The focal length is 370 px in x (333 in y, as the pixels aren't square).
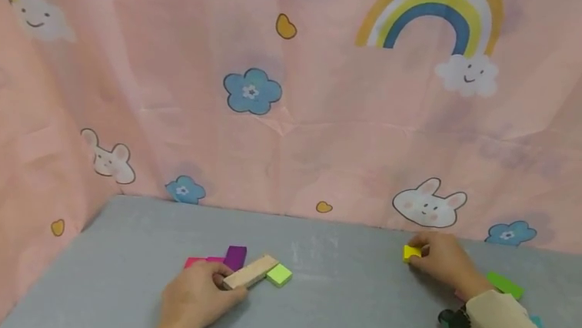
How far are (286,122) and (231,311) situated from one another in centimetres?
32.5

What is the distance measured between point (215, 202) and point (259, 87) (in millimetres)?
280

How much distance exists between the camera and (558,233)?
24.09 inches

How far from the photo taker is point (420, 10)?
45.7 cm

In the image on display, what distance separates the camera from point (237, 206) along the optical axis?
72.5 centimetres

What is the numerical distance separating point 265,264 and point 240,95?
0.30 metres

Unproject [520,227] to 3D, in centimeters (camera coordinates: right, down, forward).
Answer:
(41.2, 12.5, 61.8)

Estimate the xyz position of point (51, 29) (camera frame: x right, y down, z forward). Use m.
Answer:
(-0.336, -0.209, 0.586)

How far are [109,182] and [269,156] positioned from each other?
32.0 cm

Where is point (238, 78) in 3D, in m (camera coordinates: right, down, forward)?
(-0.073, -0.136, 0.557)

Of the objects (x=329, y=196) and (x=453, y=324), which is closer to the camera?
(x=453, y=324)

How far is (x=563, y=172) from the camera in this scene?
539mm

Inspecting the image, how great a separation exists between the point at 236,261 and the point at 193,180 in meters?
0.19

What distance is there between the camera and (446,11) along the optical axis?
0.45 meters

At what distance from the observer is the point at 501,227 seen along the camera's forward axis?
629mm

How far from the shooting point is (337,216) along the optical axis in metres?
0.70

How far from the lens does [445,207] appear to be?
632 mm

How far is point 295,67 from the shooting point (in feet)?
1.75

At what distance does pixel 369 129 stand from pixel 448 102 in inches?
4.94
